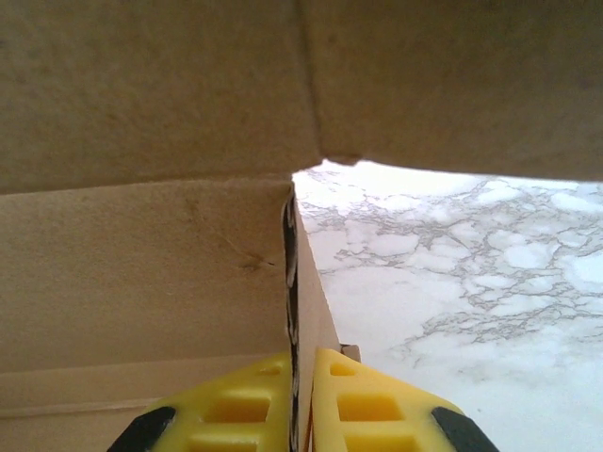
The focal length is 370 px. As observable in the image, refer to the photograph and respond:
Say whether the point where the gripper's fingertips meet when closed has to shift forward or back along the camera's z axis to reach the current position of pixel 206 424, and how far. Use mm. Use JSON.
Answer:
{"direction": "back", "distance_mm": 34}

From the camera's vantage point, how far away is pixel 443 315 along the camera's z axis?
0.243 meters

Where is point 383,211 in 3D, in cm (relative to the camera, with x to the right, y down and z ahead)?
(7.2, -1.6, 32.5)

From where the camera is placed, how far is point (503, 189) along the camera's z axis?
31.7 cm

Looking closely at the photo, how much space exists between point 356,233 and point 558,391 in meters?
0.169

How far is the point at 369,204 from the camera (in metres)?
0.335

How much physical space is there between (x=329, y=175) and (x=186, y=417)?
13.07 inches

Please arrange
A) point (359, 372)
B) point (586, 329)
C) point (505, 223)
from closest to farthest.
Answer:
point (359, 372) → point (586, 329) → point (505, 223)

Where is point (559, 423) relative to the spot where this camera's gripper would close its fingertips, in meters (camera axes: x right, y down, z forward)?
(0.132, 0.064, 0.096)

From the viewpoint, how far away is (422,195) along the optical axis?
331mm

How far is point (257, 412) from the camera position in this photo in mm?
70

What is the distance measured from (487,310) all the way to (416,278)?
0.050 meters

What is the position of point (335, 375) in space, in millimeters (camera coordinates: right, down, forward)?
(7, 31, 79)

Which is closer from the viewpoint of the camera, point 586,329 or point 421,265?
point 586,329

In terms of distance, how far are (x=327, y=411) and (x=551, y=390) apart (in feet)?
0.654

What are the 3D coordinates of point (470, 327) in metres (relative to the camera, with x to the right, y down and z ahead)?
(0.108, 0.062, 0.234)

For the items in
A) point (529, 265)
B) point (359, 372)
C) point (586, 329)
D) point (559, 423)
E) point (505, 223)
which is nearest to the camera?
point (359, 372)

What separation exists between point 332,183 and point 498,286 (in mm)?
178

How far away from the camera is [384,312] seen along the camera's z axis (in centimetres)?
25.4

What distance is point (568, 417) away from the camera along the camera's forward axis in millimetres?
190

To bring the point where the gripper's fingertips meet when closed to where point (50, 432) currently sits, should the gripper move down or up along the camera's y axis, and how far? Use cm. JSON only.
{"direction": "down", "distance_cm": 7.6}

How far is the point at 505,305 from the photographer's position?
9.47 inches

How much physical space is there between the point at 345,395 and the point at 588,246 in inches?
10.85

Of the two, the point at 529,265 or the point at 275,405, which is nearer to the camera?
the point at 275,405

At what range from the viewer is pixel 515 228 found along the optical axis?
0.284m

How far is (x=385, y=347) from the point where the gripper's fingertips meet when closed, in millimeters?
157

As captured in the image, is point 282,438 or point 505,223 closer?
point 282,438
